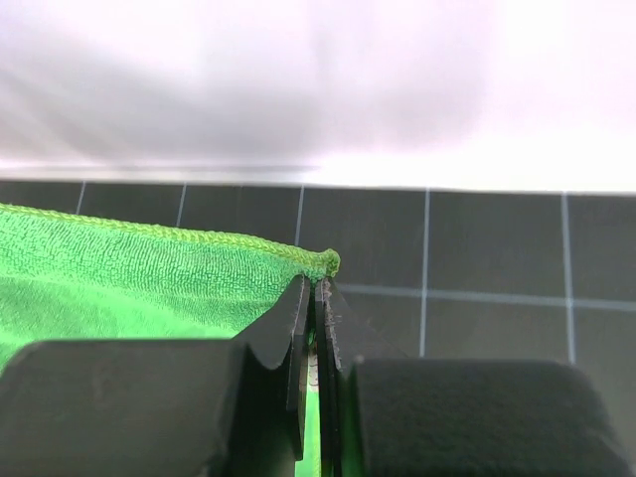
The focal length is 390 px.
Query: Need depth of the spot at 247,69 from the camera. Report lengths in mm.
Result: 219 millimetres.
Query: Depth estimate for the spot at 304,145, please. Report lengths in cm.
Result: 30.2 centimetres.
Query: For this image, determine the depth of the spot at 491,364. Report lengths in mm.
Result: 33 millimetres.
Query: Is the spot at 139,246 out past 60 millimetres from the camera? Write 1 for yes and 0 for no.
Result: 1
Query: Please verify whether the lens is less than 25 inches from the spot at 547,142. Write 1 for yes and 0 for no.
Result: 1
